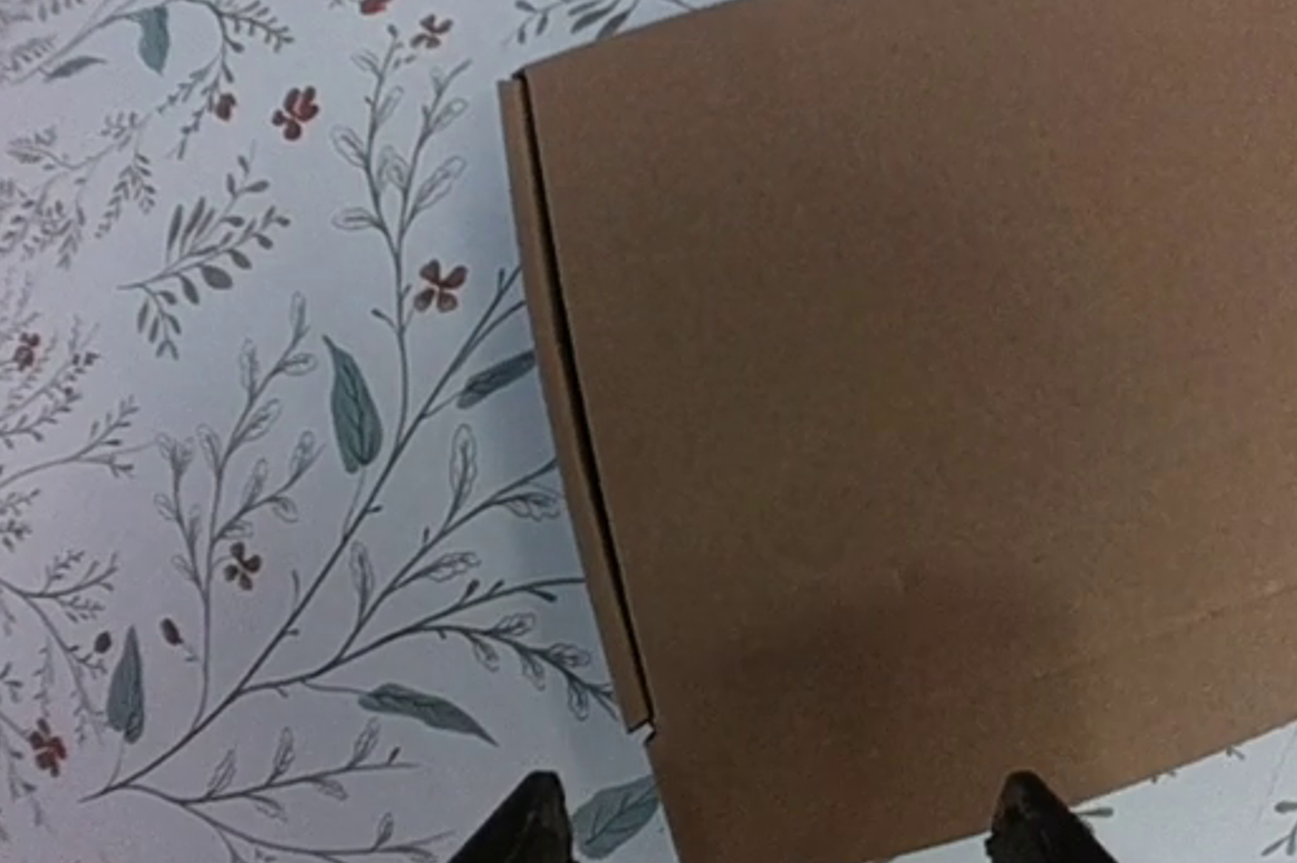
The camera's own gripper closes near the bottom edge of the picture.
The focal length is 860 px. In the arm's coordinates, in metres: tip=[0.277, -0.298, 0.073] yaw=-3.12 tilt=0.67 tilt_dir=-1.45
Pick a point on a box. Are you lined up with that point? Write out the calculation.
Box: at (1053, 367)
Spot straight below the gripper: (801, 761)
Offset right in the picture: about 0.042 m
Offset up in the picture: about 0.063 m
Picture right, in the arm's axes = (cos(yaw), sin(yaw)) = (cos(-3.12), sin(-3.12)) = (-1.000, -0.022)
Picture up, in the arm's axes = (-sin(yaw), cos(yaw)) = (0.022, -1.000)
Move = offset right * picture right + offset up * picture up = 0.042 * (-1.000, -0.022) + 0.063 * (0.022, -1.000) = (-0.041, -0.064) m
New position = tip + move = (0.277, -0.298) + (-0.041, -0.064) = (0.236, -0.362) m
Length of the move = sqrt((-0.041)^2 + (-0.064)^2) = 0.076 m
Lined up (within 0.02 m)? 0.076 >= 0.02, so no
